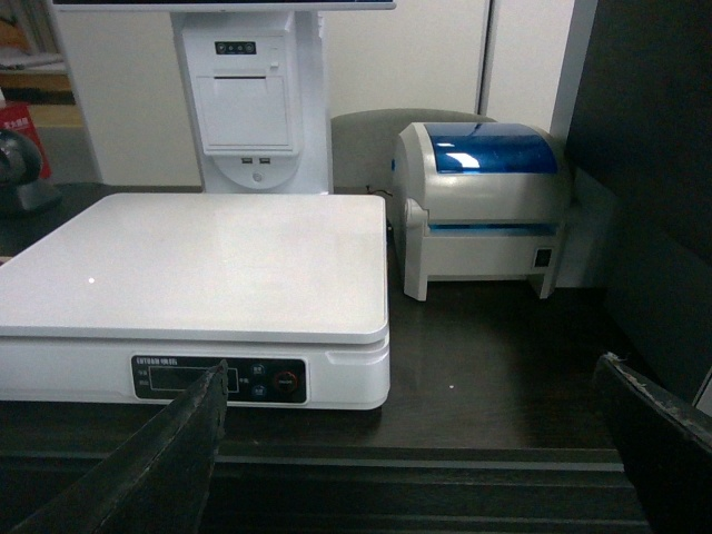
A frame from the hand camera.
Looking through the camera, the surface at (269,515) is about 38.1 cm away.
Between the surface at (185,21) and the surface at (662,99), the greater distance from the camera belongs to the surface at (185,21).
The surface at (61,473) lies at roughly 34.4 cm from the camera.
The surface at (535,183) lies at roughly 45.8 cm from the camera.
The estimated depth of the surface at (141,374) from the camera is 33.9 cm.
The surface at (141,374) and the surface at (269,515) sit about 16.2 cm from each other.
The photo places the surface at (249,348) at a depth of 33.3 cm.
Measured point to point, the surface at (185,21) and the surface at (535,183) are 43.3 cm apart.
